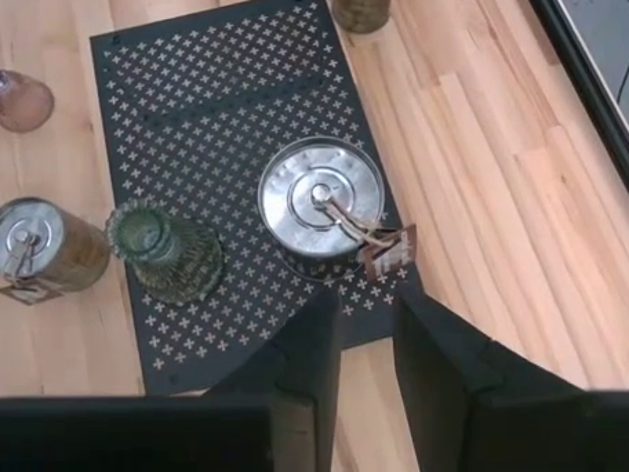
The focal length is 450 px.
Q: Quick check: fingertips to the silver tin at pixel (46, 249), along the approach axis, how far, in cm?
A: 27.1 centimetres
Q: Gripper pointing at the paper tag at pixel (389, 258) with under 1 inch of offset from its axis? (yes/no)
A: no
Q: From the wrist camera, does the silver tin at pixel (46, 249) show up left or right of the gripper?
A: left
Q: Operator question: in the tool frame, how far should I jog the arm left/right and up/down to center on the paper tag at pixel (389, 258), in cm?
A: right by 2.9 centimetres, down by 6.0 centimetres
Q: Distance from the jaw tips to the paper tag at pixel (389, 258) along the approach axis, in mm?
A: 156 millimetres
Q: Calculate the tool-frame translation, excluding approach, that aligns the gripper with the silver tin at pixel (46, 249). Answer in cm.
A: left by 26.3 centimetres, down by 10.4 centimetres
